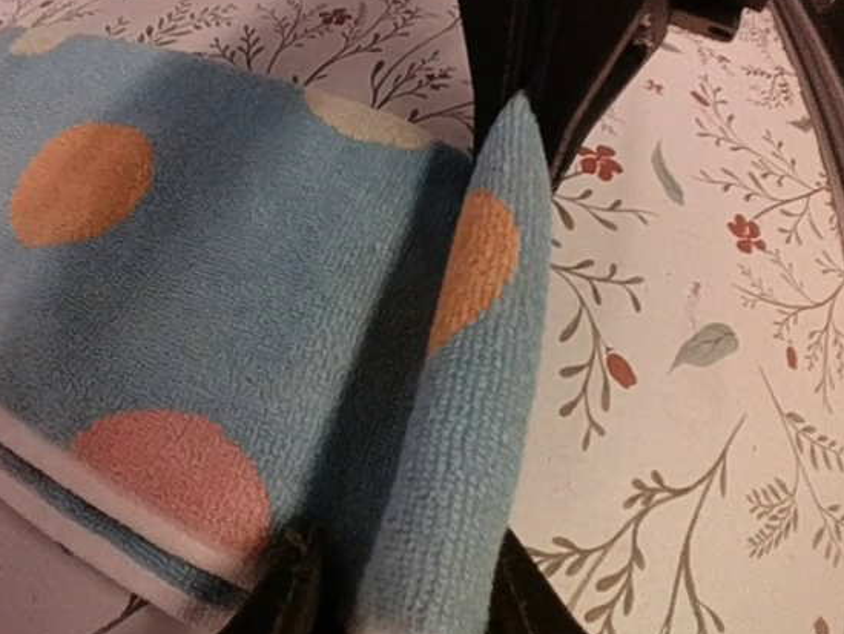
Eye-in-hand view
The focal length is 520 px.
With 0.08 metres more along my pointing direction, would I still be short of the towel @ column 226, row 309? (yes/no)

no

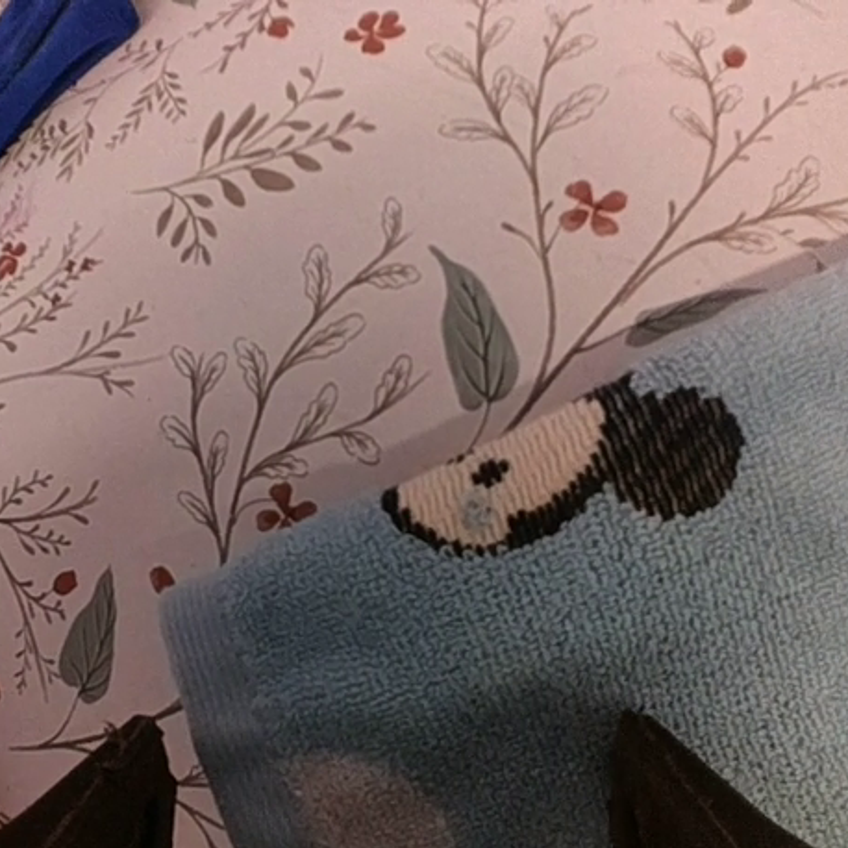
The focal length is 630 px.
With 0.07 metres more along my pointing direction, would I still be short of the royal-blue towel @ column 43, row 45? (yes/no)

yes

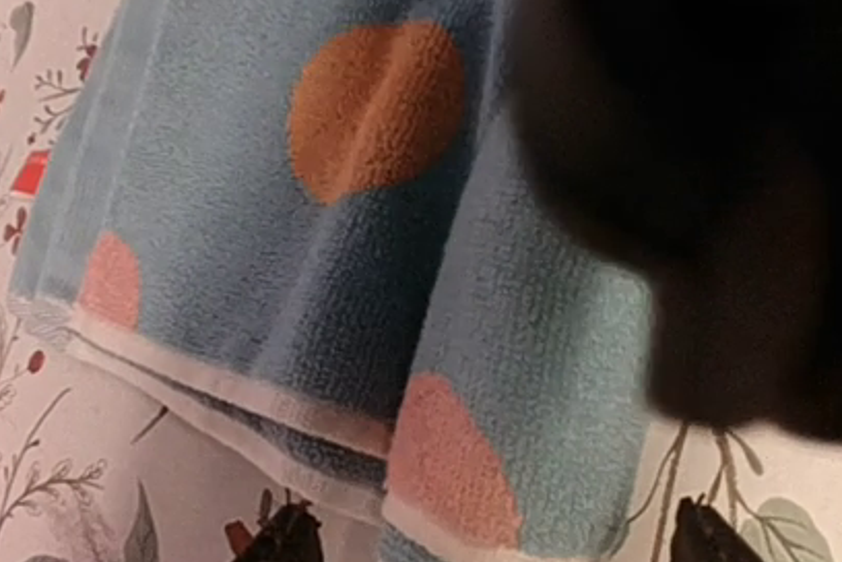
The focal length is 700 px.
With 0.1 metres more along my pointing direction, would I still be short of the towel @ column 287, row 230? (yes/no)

no

